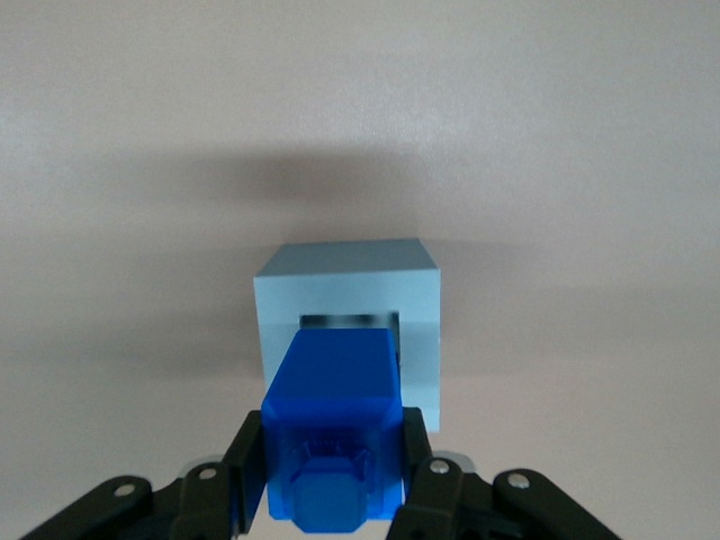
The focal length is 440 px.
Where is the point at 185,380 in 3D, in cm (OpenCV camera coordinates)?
(-12.7, 7.8, 30.6)

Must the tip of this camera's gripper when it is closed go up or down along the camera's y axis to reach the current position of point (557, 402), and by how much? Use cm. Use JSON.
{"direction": "down", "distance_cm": 4.1}

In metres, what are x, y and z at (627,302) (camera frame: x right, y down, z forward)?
(0.179, 0.021, 0.294)

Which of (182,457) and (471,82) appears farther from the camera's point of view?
(182,457)

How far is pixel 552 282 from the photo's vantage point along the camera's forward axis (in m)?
0.290

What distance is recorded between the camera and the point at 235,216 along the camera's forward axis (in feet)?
0.919

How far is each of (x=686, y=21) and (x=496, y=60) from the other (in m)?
0.114

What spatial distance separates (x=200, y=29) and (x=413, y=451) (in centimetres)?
26.1

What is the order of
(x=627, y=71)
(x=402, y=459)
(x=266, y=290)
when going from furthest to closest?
(x=627, y=71)
(x=266, y=290)
(x=402, y=459)

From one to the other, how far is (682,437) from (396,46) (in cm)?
34.0

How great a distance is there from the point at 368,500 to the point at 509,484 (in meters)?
0.051

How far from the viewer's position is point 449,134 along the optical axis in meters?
0.269

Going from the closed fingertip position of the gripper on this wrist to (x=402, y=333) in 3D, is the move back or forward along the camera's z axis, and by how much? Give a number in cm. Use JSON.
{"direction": "forward", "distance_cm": 6.0}

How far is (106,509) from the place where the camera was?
0.301 ft

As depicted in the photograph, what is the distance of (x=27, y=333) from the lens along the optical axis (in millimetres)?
297

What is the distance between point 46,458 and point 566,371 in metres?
0.385

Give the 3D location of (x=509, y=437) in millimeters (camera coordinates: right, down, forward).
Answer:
(106, 122, 316)

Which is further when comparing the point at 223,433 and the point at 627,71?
the point at 223,433

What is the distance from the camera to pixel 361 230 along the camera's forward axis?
282mm

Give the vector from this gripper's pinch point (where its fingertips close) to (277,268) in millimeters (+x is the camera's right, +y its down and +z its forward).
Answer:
(-35, -55, 67)

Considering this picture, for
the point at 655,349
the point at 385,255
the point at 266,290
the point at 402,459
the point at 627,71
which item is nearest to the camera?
the point at 402,459

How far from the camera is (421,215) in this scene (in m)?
0.280

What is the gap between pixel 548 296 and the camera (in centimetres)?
29.2

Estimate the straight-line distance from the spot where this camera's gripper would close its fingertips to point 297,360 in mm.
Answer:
27

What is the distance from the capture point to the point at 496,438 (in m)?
0.316

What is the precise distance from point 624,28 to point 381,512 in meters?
0.292
